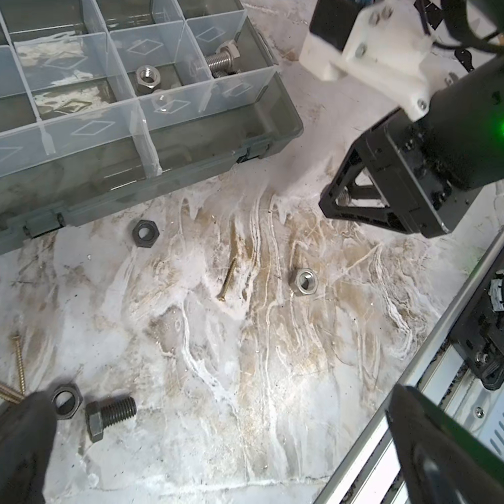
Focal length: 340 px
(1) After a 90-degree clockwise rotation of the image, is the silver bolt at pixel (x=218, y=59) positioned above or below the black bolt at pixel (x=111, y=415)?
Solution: below
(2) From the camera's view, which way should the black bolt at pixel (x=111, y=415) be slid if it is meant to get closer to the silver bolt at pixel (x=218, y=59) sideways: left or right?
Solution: right
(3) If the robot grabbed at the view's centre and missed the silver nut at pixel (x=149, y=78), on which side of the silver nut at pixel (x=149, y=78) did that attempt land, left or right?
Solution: right
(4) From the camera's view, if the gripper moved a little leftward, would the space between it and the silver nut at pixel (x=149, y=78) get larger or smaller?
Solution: smaller
